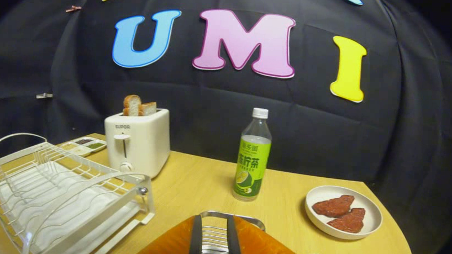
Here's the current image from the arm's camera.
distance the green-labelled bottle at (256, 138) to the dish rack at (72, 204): 0.399m
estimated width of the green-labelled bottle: 0.058m
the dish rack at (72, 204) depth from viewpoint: 0.259m
